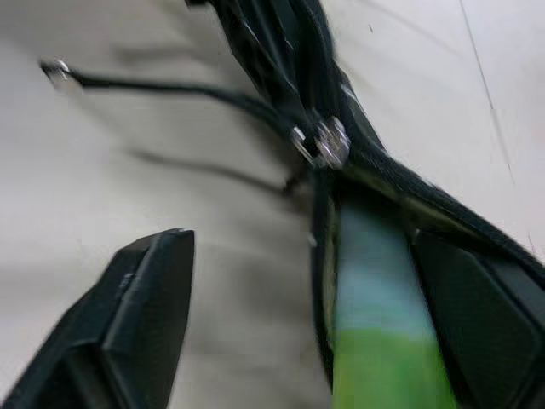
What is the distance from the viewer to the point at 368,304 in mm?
86

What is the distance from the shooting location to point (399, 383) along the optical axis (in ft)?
0.24

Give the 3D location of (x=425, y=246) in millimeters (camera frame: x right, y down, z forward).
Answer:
(43, 12, 92)

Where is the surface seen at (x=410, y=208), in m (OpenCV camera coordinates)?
(0.039, 0.001, 0.091)

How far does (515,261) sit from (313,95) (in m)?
0.07

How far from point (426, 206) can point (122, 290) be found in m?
0.07

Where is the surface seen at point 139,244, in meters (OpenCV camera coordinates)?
(-0.030, 0.009, 0.077)

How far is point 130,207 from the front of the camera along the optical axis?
0.413 ft

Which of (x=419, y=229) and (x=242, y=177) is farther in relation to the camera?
(x=242, y=177)

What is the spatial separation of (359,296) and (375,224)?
23 millimetres

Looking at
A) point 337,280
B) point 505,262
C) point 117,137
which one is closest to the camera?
point 505,262

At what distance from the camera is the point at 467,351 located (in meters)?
0.07

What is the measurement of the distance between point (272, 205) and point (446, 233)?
72 millimetres

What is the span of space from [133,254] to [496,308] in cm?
7.4

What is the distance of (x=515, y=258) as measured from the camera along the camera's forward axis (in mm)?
69

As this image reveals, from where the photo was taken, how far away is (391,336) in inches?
3.10

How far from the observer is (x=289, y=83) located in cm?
10.4

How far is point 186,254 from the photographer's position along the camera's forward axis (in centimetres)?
8.8

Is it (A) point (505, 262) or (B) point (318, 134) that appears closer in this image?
(A) point (505, 262)

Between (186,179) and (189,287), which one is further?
(186,179)

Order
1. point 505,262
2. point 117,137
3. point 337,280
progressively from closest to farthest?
point 505,262
point 337,280
point 117,137

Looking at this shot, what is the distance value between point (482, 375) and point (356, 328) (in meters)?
0.03

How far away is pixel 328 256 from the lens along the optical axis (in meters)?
0.10
